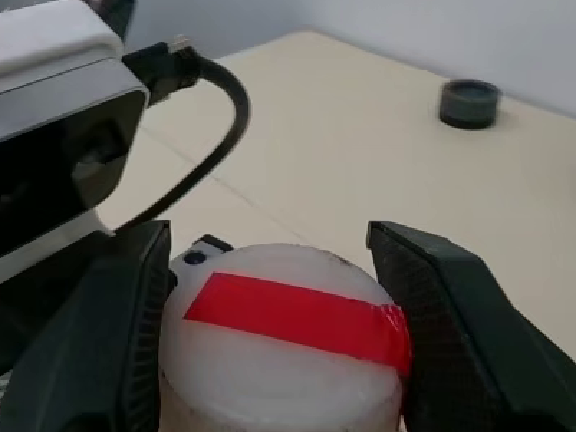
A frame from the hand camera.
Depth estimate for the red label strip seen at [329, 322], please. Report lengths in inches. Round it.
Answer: 3 in
